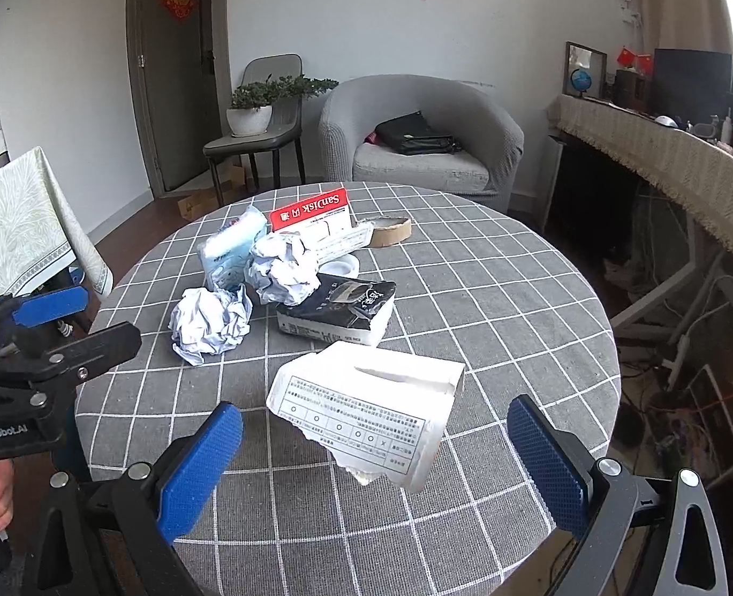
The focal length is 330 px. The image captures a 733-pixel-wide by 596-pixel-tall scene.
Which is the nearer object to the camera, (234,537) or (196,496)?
(196,496)

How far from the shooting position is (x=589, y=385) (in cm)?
18.1

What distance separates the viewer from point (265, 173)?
178.1 centimetres

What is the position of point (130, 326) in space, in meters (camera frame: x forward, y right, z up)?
(0.124, -0.110, -0.013)

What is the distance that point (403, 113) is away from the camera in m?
1.35

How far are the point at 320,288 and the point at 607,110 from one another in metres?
1.24

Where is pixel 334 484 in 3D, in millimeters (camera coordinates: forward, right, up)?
(146, -16, -94)

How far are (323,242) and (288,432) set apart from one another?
14.9 centimetres

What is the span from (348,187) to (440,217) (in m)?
0.15

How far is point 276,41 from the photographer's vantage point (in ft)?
4.24

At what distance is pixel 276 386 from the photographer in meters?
0.14

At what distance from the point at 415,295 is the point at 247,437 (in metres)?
0.17

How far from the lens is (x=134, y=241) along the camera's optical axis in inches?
60.78

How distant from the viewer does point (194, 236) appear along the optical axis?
1.172 ft

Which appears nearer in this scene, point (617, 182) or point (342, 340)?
point (342, 340)

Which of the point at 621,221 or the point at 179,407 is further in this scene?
the point at 621,221

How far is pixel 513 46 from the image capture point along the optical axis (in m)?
1.12

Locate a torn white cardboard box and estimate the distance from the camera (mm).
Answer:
(369, 409), 124 mm
